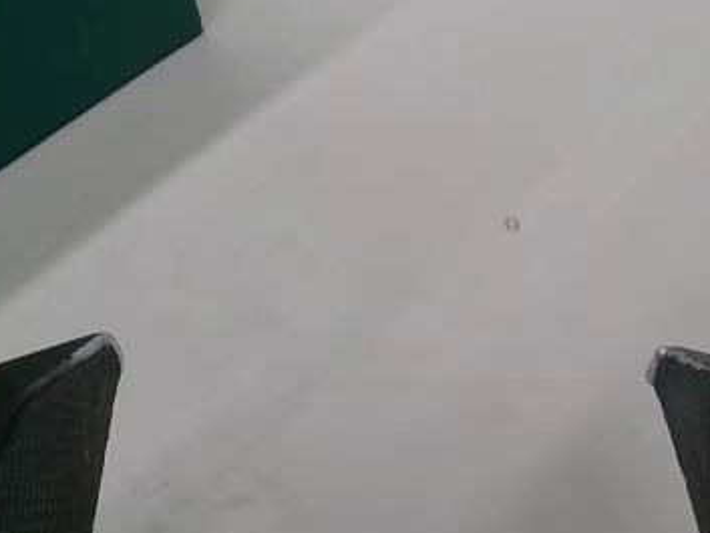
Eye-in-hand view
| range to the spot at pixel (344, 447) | 151 millimeters |
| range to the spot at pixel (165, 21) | 222 millimeters |
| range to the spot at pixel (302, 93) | 219 millimeters |
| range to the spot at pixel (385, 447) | 150 millimeters |
